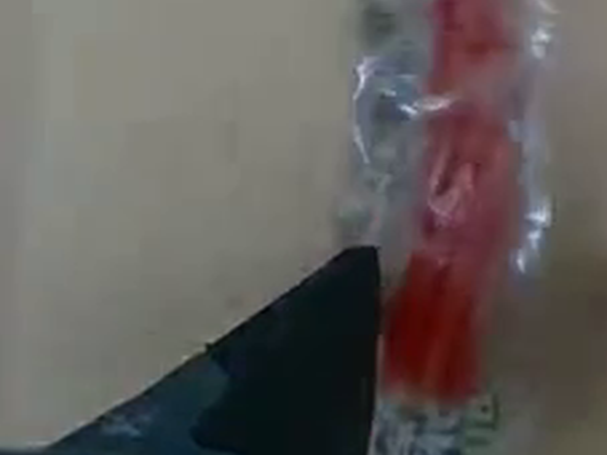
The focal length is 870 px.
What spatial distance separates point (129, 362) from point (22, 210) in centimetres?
2.9

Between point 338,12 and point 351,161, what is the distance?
0.023 meters

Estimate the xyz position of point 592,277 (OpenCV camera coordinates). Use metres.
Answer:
(0.041, 0.007, 0.120)

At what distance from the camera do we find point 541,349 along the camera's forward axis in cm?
12.1

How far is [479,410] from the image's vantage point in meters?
0.122

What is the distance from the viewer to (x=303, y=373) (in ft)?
0.244

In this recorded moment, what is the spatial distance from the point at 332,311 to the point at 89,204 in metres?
0.060

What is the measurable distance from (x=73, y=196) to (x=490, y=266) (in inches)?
2.52

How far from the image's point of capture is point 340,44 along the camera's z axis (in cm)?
12.6

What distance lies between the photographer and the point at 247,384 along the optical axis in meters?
0.073

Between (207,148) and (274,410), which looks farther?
(207,148)

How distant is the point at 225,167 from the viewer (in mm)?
133

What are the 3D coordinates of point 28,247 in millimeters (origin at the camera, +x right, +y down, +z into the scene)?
(-41, 3, 139)

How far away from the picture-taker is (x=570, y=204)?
121 millimetres

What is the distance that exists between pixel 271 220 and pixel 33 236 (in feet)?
0.121

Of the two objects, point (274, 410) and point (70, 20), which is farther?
point (70, 20)

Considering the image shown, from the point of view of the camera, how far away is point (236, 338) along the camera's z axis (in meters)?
0.082

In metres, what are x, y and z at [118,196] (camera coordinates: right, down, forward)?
(-0.027, -0.005, 0.136)

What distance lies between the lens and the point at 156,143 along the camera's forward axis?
13.5 cm

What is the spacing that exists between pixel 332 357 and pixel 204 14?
0.073 meters
